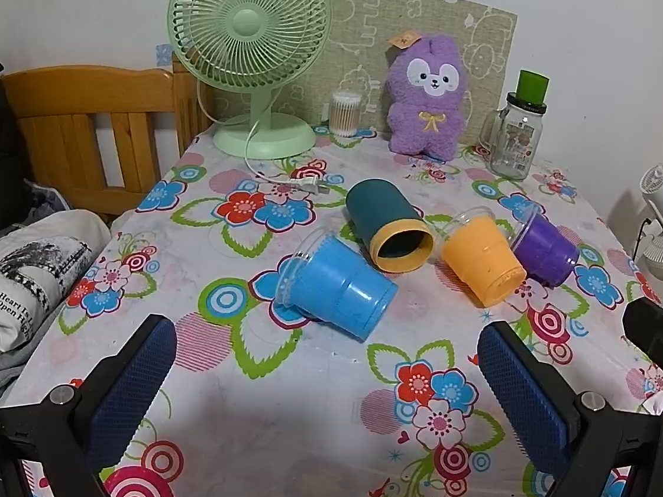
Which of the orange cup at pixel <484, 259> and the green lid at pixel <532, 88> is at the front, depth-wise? The orange cup.
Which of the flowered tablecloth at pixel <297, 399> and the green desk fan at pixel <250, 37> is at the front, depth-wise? The flowered tablecloth.
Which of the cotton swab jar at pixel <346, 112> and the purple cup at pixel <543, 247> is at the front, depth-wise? The purple cup.
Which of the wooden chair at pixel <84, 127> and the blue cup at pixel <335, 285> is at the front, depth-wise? The blue cup.
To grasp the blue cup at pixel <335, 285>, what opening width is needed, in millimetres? 83 mm.
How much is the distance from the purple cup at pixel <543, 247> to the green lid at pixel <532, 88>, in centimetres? 30.7 cm.
